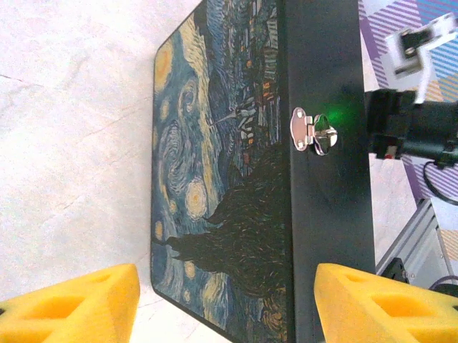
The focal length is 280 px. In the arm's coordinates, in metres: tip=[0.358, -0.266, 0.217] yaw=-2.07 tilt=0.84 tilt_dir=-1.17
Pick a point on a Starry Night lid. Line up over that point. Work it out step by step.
Starry Night lid: pixel (222, 210)
Spot straight below the gripper: (100, 241)
Gap right in the image ≈ 0.048 m
Gap up in the image ≈ 0.025 m
Image right, in the arm's axes = (cos(yaw), sin(yaw)) = (cos(-2.07), sin(-2.07)) = (-0.479, -0.878)
Image up, in the arm's axes = (-sin(yaw), cos(yaw)) = (0.878, -0.479)
Move = gap right · image right + gap up · image up = 0.048 · (-0.479, -0.878) + 0.025 · (0.878, -0.479) = (-0.001, -0.054) m
Goal = tip + move = (0.358, -0.266) + (-0.001, -0.054) = (0.357, -0.320) m
Distance to move = √((-0.001)² + (-0.054)²) = 0.054 m
Lined up to begin with (within 0.02 m)? 0.054 ≥ 0.02, so no
